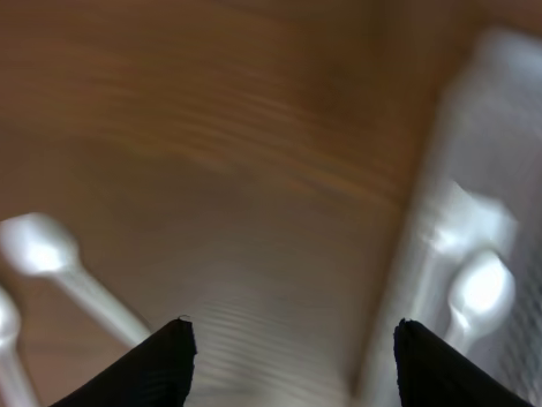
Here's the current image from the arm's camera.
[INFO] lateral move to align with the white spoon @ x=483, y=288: Right 17 cm
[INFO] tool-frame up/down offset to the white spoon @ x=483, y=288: Down 14 cm
